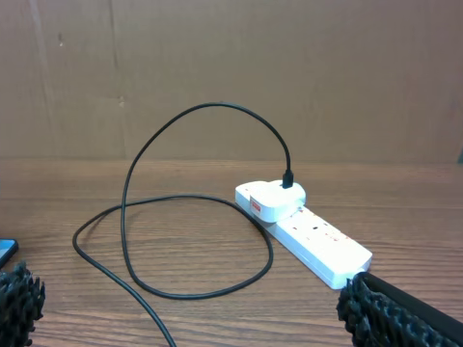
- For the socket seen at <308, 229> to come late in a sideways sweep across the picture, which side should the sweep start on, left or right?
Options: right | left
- left
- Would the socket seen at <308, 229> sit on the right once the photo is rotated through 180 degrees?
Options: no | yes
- no
